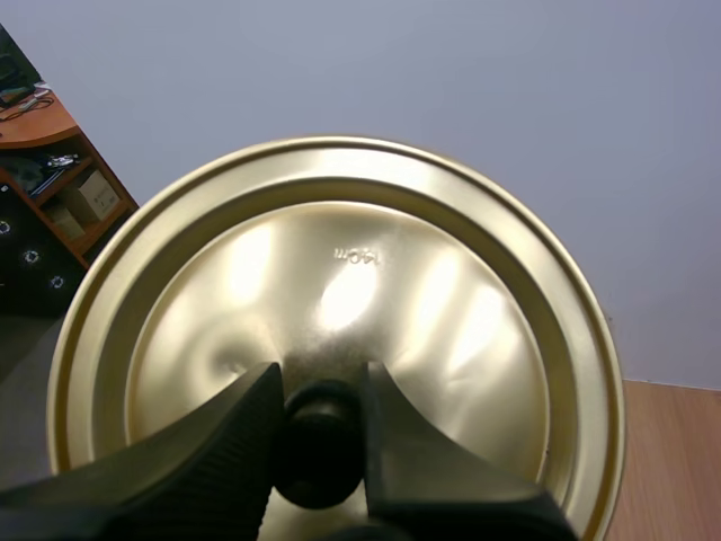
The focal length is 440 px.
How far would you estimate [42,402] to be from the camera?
65.95 inches

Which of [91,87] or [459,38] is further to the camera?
[91,87]

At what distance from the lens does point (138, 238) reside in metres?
0.150

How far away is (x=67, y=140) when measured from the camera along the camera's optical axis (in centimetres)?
228.7

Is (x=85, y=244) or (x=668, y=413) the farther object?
(x=85, y=244)

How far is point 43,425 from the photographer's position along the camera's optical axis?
5.236 feet

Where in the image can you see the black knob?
(322,434)

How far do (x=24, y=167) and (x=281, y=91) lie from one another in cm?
223.4

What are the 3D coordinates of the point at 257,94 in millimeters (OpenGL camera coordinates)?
(-93, 147, -366)

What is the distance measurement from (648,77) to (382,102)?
185mm

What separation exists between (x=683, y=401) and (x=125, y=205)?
268.5 centimetres

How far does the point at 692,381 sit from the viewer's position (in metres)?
0.523

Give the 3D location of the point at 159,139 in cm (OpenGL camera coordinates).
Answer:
(-20.6, 12.8, -42.8)

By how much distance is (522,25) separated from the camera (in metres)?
0.284

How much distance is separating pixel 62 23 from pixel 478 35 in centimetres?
33.5

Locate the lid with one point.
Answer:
[362, 272]

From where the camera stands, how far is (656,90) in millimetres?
294

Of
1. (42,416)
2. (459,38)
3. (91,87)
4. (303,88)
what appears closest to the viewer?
(459,38)

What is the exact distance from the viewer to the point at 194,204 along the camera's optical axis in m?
0.151
